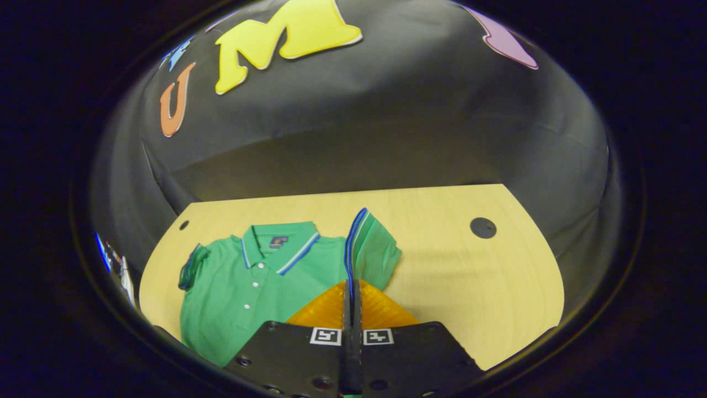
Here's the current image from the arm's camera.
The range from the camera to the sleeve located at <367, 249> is 0.17 meters.
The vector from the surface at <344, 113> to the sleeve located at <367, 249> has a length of 0.24 meters.
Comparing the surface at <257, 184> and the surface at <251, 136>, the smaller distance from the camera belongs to the surface at <251, 136>.
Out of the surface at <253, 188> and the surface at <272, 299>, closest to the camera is the surface at <272, 299>.
